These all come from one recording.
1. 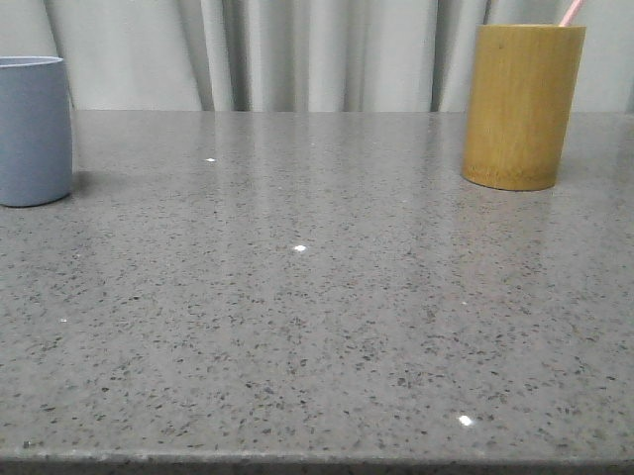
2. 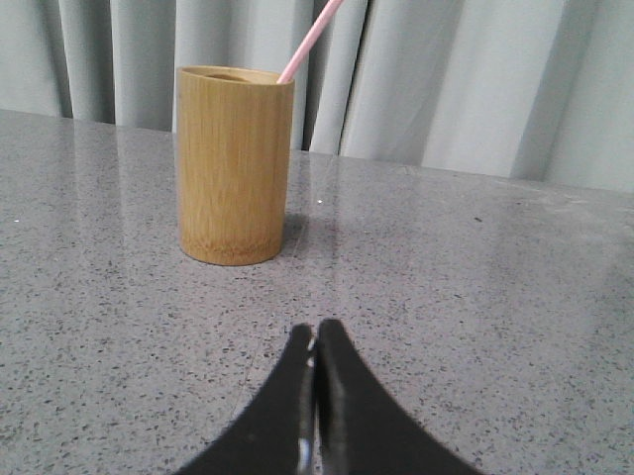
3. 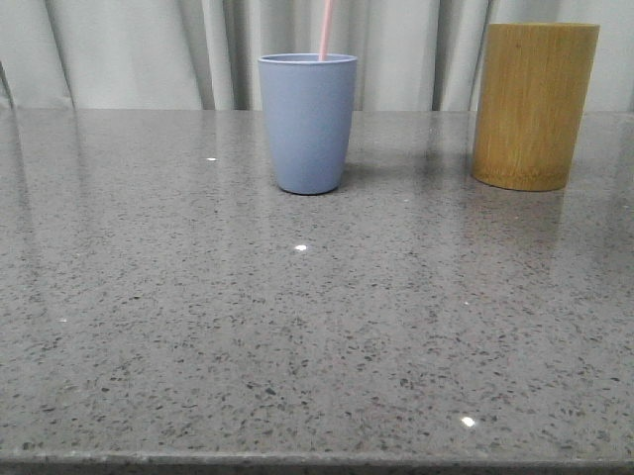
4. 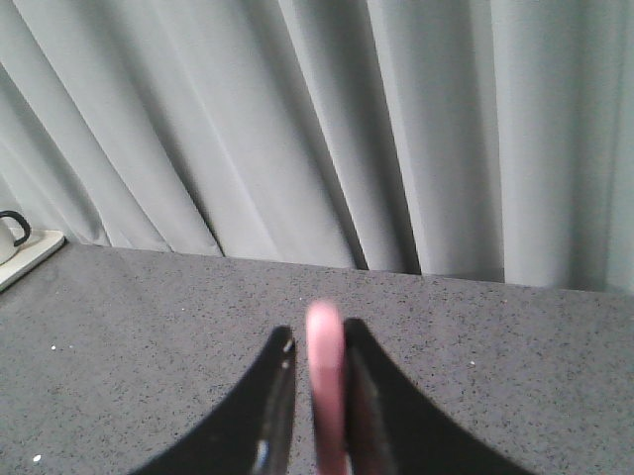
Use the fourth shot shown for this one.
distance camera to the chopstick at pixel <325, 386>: 10 centimetres
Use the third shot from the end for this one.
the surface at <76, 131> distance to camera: 64 centimetres
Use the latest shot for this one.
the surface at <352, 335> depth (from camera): 10 centimetres
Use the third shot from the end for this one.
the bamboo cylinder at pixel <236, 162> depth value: 31 centimetres
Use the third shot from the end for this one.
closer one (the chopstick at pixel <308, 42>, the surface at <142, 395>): the surface at <142, 395>
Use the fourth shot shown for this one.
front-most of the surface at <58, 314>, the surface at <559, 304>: the surface at <559, 304>
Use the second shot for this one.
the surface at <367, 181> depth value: 58 centimetres
